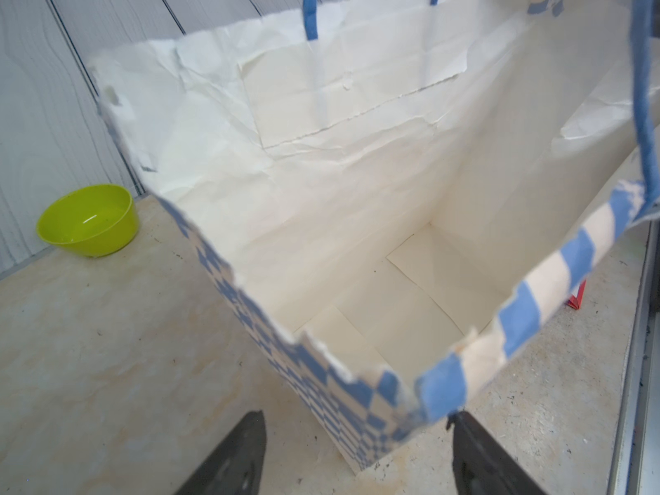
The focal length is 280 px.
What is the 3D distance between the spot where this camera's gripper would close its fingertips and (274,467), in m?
0.215

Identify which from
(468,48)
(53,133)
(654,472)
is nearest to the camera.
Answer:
(468,48)

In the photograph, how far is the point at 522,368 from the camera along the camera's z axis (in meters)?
0.292

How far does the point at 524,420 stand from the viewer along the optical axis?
0.860ft

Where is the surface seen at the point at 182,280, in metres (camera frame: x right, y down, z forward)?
(-0.191, 0.042, 0.378)

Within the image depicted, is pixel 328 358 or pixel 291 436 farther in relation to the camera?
pixel 291 436

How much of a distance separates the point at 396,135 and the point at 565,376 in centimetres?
31.3

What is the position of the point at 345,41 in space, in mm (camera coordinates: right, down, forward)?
(9, -101, 152)

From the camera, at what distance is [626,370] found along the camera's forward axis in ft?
0.948

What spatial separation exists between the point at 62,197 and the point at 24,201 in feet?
0.121

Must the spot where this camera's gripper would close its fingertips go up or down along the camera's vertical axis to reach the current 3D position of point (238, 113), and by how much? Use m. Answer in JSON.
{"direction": "up", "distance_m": 0.115}

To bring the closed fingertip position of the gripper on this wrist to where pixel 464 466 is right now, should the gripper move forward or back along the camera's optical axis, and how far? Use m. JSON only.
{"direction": "back", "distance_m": 0.018}

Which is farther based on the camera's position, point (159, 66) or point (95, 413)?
point (95, 413)

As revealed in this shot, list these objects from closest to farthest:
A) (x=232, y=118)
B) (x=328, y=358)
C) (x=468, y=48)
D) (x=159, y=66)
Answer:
1. (x=328, y=358)
2. (x=159, y=66)
3. (x=232, y=118)
4. (x=468, y=48)

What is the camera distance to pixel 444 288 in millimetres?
348

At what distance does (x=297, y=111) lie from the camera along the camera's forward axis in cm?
15.6

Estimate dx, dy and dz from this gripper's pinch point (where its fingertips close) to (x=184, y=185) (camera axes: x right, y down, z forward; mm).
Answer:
(-71, -81, 38)

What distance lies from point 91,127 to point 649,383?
775 mm

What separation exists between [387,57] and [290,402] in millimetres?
289

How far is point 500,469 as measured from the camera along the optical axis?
2.36 inches

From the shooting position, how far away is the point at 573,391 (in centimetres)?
27.8

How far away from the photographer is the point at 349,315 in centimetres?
33.3

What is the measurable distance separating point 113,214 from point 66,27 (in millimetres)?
219

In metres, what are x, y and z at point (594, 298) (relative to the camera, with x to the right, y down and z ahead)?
(0.355, 0.063, 0.343)

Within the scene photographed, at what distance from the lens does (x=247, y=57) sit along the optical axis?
132mm

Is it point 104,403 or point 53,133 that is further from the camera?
point 53,133

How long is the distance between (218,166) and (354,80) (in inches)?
3.59
